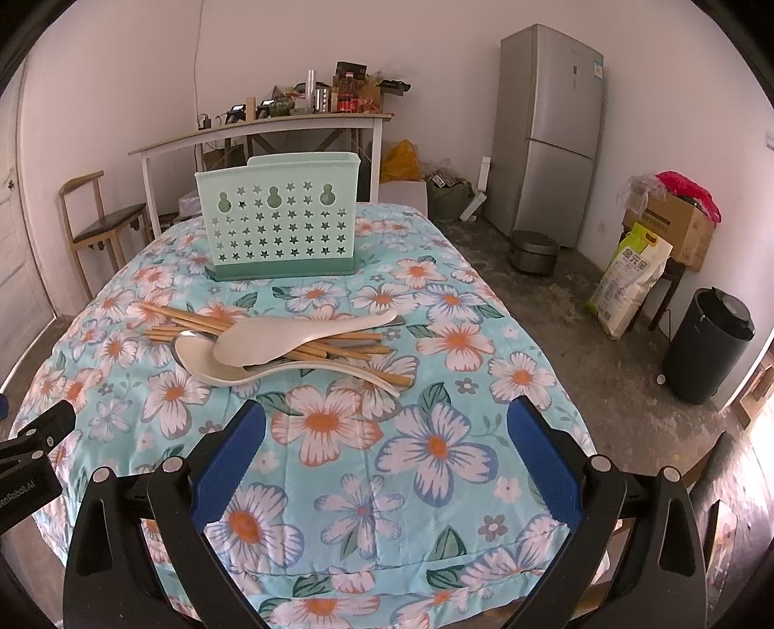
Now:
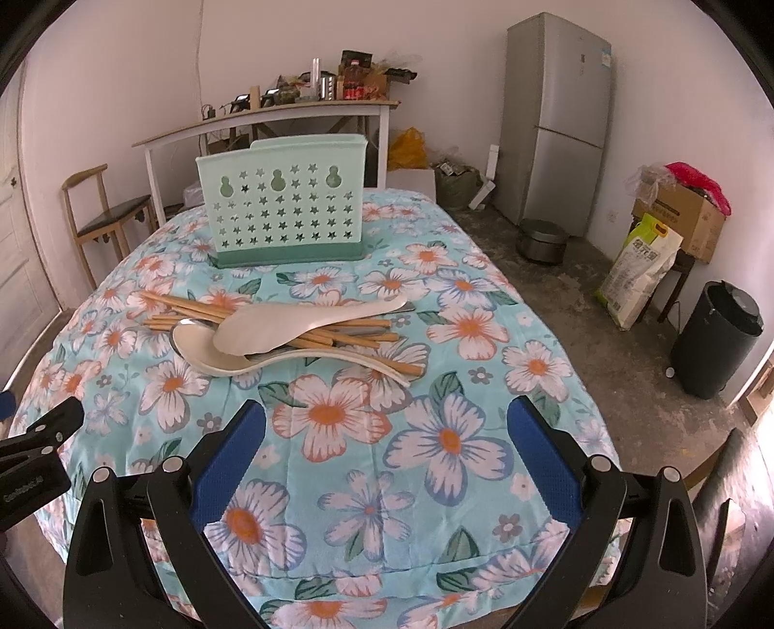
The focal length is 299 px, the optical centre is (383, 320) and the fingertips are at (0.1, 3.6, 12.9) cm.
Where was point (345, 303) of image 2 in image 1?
[338, 317]
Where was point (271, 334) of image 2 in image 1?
[268, 346]
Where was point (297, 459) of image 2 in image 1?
[294, 464]
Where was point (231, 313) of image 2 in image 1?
[230, 326]
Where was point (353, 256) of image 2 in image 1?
[346, 271]
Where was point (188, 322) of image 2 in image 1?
[189, 334]
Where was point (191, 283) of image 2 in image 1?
[190, 296]
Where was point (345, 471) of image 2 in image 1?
[339, 475]
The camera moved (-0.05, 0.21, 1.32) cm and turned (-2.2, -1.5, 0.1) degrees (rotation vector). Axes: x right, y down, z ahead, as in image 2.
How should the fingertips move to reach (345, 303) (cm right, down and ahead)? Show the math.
Match in image 1: (338, 317)
Lens distortion: small
With the camera's turn undone = (338, 317) rotated by (2.2, 1.5, -0.1) degrees = (346, 306)
Shift in y = 306 - 303 = 3 px, too small to triangulate
Depth ≈ 27.0 cm
Right of the camera = (x - centre x) * depth / focal length = (345 - 383) * 27.0 / 299 = -3.4 cm
Down from the camera = (y - centre y) * depth / focal length = (303 - 320) * 27.0 / 299 = -1.5 cm
Offset = (right, down, depth) - fingertips = (-3.4, -1.5, 27.0) - (0.1, 3.6, 12.9) = (-3.5, -5.1, 14.1) cm
Is that point where the fingertips would close? no
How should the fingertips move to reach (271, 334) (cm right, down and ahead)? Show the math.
Match in image 1: (268, 346)
Lens distortion: small
With the camera's turn undone = (268, 346) rotated by (2.2, 1.5, -0.1) degrees = (277, 334)
Shift in x = 277 - 271 = 6 px, too small to triangulate
Depth ≈ 20.6 cm
Right of the camera ≈ -8.1 cm
Down from the camera ≈ 1.0 cm
Offset = (right, down, depth) - fingertips = (-8.1, 1.0, 20.6) - (0.1, 3.6, 12.9) = (-8.2, -2.6, 7.7) cm
Is that point where the fingertips would close? no
